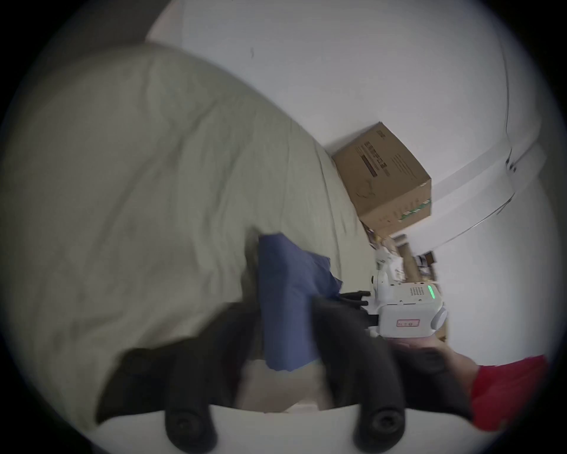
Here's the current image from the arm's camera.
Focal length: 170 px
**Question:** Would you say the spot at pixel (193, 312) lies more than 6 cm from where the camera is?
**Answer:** Yes

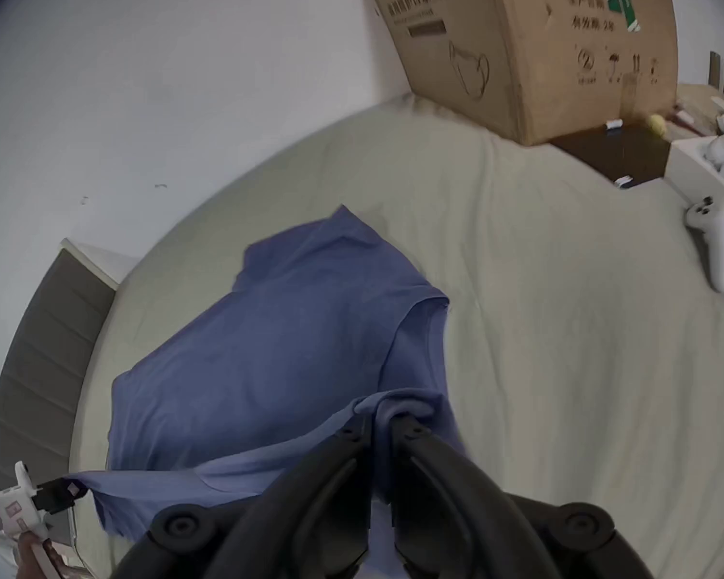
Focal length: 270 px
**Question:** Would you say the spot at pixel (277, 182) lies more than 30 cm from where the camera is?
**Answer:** Yes

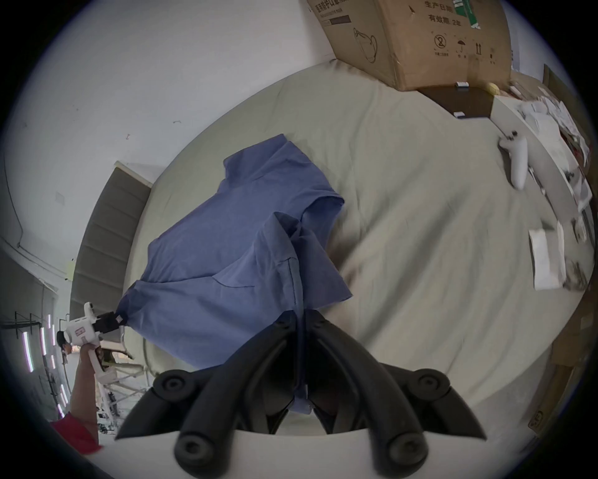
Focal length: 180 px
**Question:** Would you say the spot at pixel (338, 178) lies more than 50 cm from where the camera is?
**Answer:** No

